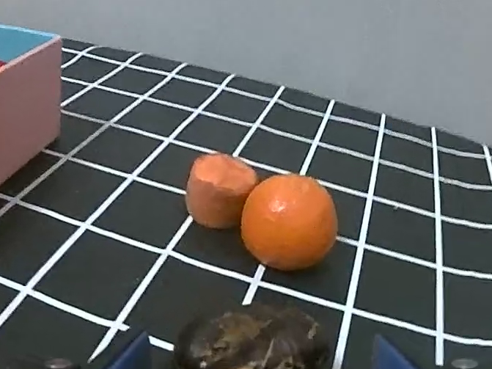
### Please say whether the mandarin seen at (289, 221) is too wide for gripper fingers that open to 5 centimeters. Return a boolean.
false

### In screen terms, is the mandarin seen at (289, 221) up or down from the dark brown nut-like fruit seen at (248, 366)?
up

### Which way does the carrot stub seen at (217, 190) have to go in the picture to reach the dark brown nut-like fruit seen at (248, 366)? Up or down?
down

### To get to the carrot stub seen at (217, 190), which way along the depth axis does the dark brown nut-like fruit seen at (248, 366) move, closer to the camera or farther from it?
farther

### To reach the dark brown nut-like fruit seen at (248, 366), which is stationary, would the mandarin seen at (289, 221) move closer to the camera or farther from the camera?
closer

